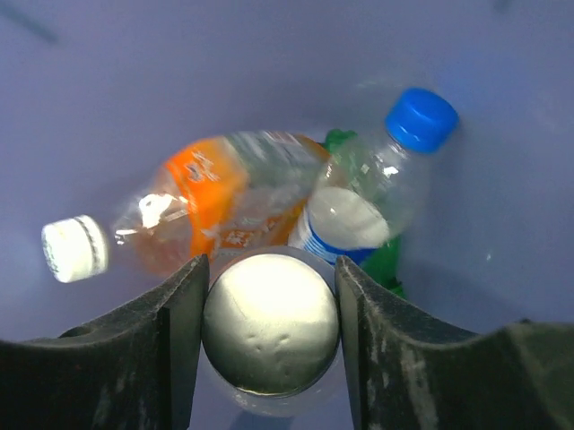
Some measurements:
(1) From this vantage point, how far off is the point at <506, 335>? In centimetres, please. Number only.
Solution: 3.4
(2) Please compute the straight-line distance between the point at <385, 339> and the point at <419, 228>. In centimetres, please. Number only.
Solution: 29.7
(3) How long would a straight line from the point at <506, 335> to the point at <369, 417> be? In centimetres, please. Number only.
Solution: 6.0
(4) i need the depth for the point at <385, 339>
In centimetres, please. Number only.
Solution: 6.7
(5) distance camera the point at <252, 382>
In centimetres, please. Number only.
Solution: 10.8
